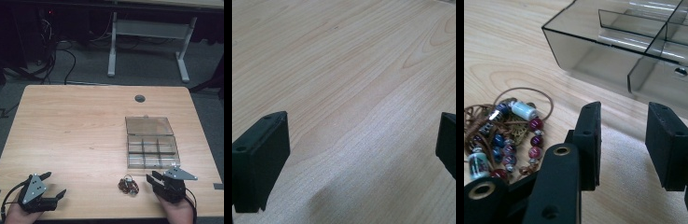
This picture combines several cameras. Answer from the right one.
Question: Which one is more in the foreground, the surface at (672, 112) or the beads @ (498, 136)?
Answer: the surface at (672, 112)

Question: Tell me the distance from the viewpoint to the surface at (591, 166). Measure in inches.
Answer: about 2.9 in

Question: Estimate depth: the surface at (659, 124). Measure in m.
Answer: about 0.077 m

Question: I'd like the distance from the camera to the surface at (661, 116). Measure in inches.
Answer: about 3.2 in

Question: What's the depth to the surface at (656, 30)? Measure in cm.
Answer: about 17.6 cm

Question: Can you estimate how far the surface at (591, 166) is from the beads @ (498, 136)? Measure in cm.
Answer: about 8.4 cm

